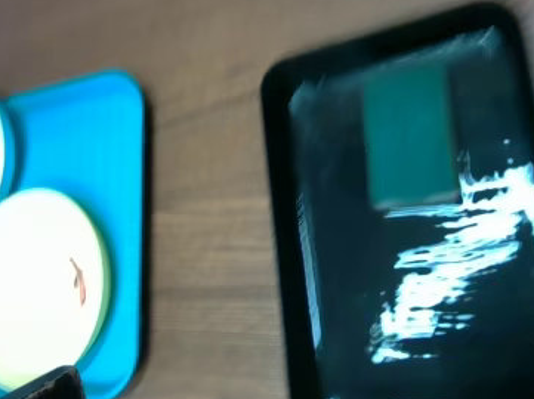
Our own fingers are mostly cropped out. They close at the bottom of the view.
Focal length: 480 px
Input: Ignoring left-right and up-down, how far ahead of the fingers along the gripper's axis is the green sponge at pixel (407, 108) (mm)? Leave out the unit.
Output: 257
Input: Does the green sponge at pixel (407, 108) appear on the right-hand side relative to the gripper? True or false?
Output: true
